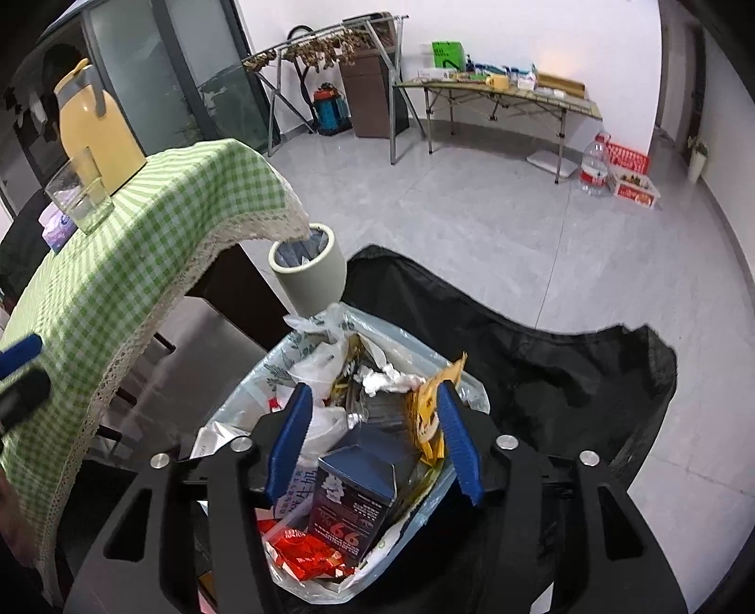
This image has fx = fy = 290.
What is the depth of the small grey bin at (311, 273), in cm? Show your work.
Actual size ≈ 20.7 cm
Edges: (281, 286), (342, 253)
Size in the image = √((342 − 281)² + (286 − 253)²) = 69 px
Depth = focal length × actual size ÷ size in the image = 290 × 20.7 ÷ 69 = 87.0 cm
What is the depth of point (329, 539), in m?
0.206
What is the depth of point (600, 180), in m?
1.110
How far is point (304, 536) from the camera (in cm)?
21.4
